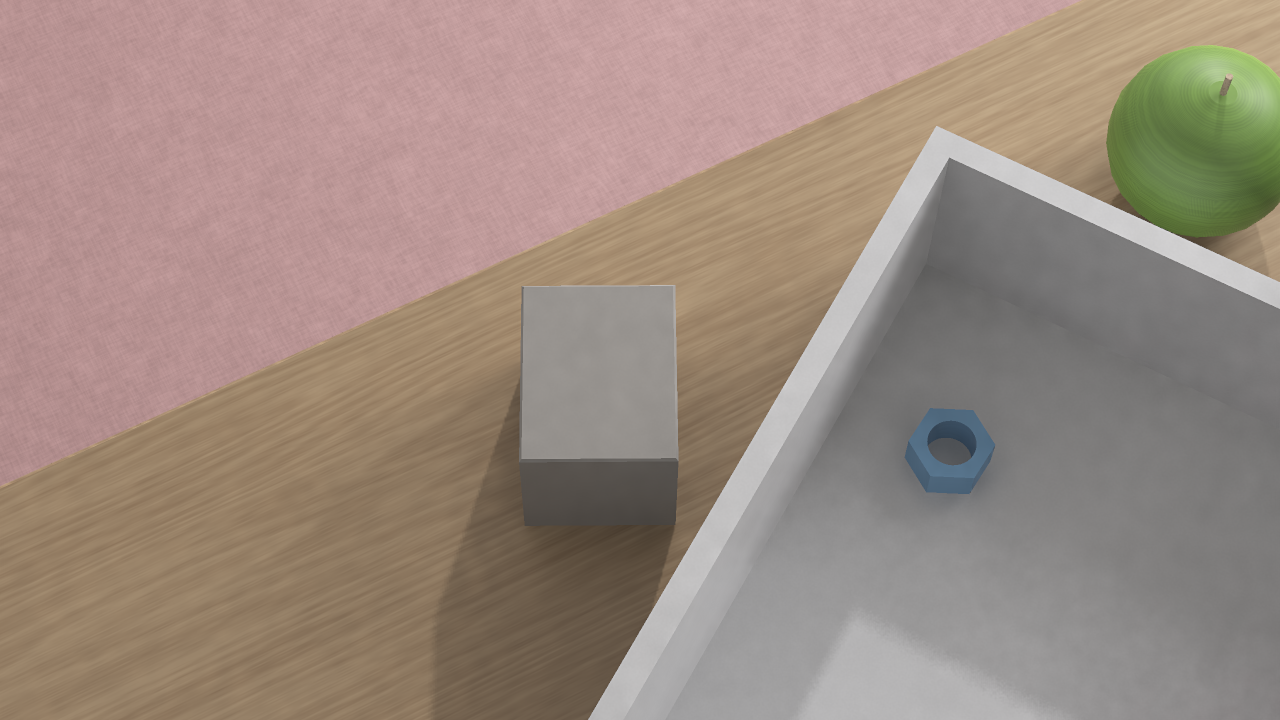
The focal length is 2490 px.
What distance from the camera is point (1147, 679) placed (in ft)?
2.702

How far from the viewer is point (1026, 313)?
0.886m

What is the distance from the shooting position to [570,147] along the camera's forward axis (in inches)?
79.67

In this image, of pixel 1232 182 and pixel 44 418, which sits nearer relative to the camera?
pixel 1232 182

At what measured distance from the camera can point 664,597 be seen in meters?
0.759

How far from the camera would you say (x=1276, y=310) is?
0.807 meters

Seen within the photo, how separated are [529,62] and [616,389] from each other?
1274 millimetres

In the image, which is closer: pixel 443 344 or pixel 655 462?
pixel 655 462

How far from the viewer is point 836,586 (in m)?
0.838

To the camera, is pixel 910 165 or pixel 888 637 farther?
pixel 910 165

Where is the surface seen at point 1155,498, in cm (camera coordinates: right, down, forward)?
(17.7, 4.7, 85.4)

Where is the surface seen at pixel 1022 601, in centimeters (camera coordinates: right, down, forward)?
(12.8, 8.1, 83.6)

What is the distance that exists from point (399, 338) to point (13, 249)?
3.843 feet

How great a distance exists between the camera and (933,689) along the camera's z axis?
82.2 centimetres

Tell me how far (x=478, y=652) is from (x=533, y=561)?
3.7 centimetres

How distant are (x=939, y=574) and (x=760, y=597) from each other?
6.1 centimetres

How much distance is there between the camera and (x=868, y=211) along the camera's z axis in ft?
2.981

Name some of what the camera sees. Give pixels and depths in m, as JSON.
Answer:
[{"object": "box", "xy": [598, 405], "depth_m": 0.813}]
